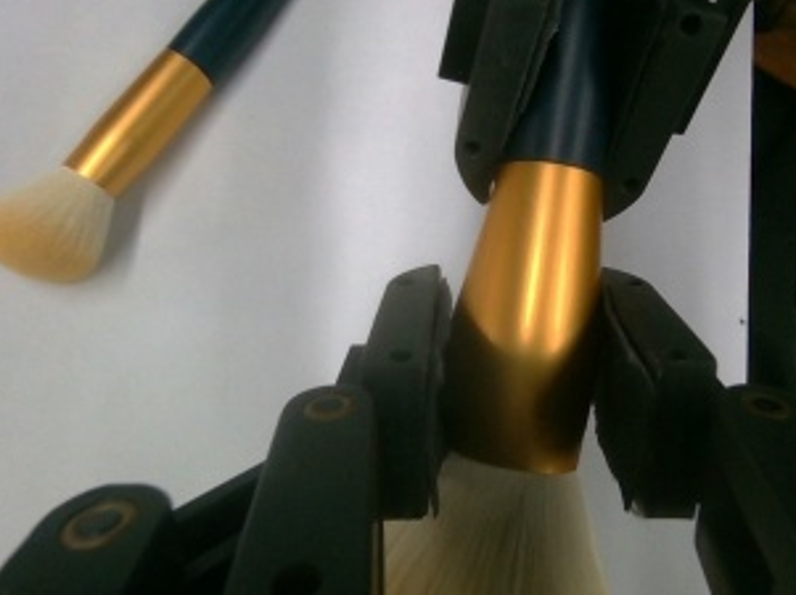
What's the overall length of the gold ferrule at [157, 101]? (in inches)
About 1.8in.
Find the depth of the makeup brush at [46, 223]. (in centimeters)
Estimated at 15.0cm.
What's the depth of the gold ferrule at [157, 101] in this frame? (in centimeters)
I'd estimate 16.7cm.
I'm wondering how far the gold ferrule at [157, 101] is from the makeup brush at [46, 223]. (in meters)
About 0.046m, straight-line.
